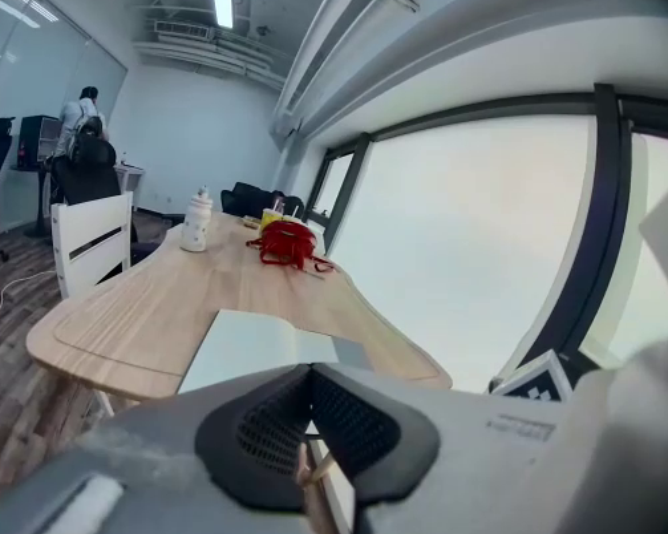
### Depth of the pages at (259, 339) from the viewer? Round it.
29 centimeters

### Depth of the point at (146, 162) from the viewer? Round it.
212 centimeters

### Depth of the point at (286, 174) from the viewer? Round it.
273 centimeters

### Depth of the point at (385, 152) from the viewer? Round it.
143 centimeters

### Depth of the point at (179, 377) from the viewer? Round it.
18 centimeters

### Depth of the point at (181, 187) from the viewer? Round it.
252 centimeters

